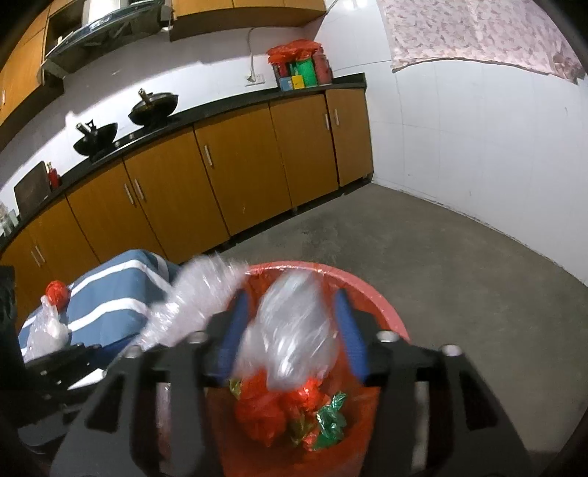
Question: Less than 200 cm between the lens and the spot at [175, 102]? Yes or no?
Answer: Yes.

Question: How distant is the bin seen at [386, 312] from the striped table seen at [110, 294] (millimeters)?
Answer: As the crow flies, the striped table seen at [110, 294] to the bin seen at [386, 312] is 423 mm.

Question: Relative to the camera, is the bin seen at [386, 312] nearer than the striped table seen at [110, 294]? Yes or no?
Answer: Yes.

